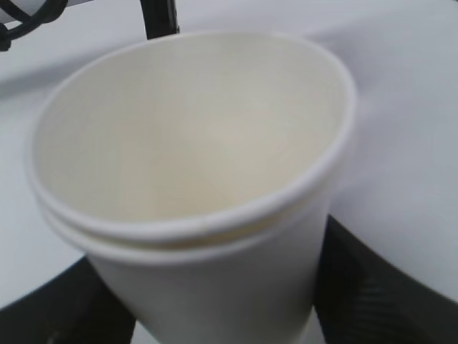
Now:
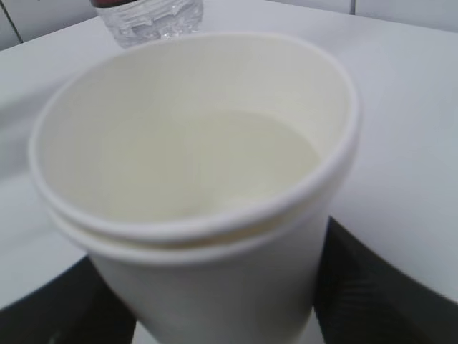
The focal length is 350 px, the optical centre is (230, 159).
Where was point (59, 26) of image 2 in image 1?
out of view
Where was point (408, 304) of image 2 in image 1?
on the gripper
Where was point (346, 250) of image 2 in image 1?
on the gripper
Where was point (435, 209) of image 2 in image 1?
out of view
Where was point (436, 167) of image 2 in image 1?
out of view
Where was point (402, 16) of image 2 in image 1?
out of view
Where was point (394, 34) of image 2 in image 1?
out of view
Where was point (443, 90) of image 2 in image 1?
out of view
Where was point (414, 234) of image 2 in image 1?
out of view
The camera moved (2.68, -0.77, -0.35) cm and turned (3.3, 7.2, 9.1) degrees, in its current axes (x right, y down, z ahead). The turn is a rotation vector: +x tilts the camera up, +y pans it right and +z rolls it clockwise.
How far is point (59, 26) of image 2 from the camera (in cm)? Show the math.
Match in image 1: out of view, so can't triangulate
Depth by eye ≈ 67.4 cm
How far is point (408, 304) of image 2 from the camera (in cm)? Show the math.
Match in image 1: it moves with the camera, so can't triangulate
Depth by eye ≈ 6.9 cm
